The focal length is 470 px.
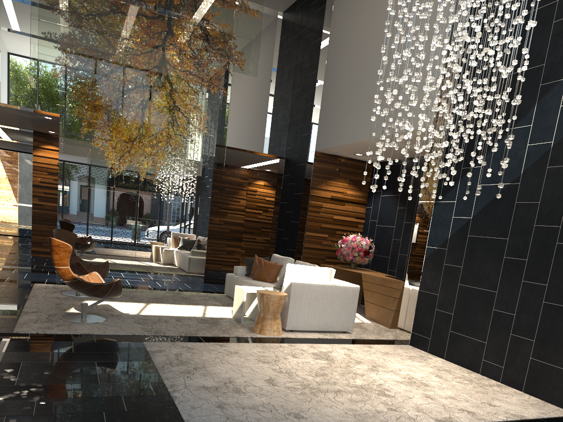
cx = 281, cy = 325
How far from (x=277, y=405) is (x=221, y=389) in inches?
19.6

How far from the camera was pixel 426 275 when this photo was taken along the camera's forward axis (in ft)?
19.7

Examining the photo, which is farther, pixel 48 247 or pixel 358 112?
pixel 48 247

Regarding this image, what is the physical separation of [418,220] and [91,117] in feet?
17.9

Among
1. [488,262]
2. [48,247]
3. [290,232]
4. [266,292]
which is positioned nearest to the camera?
[488,262]

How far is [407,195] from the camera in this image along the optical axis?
330 inches

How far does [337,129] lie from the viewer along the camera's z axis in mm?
8108

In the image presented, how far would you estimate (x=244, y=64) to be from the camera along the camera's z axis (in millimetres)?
8412

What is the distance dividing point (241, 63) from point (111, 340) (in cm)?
608

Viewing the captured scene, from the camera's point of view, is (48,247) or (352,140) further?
(48,247)

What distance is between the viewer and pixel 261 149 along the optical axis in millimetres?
9820

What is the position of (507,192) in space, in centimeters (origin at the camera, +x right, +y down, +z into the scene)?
(235, -137, 493)

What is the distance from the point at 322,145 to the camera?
28.2ft

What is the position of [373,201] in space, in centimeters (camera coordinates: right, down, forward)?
(181, -242, 931)

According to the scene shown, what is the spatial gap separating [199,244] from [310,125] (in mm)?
3174

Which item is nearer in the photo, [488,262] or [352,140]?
[488,262]

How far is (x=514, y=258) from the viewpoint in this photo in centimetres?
484

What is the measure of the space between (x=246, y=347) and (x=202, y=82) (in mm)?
5497

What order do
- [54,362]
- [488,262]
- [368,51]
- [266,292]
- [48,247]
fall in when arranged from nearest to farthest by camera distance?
[54,362] → [488,262] → [266,292] → [368,51] → [48,247]

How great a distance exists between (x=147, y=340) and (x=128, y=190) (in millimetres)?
5087

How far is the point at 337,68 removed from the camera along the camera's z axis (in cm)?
816

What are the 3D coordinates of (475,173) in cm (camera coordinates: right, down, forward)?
(218, -170, 533)

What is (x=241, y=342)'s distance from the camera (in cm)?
535
